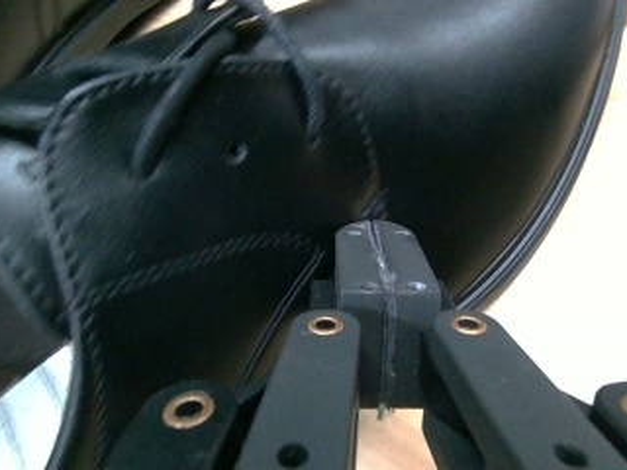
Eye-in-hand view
- Work out how far the point at (x=269, y=328) is from the point at (x=445, y=140).
[A] 0.034 meters
[B] 0.064 meters
- B
- What's the depth of the point at (x=55, y=24) in this frame?
[A] 0.104 meters
[B] 0.201 meters
[C] 0.390 meters
[D] 0.054 meters
- B
- The point at (x=553, y=263) and the point at (x=445, y=140): which one is nearer to the camera?
[A] the point at (x=553, y=263)
[B] the point at (x=445, y=140)
- B
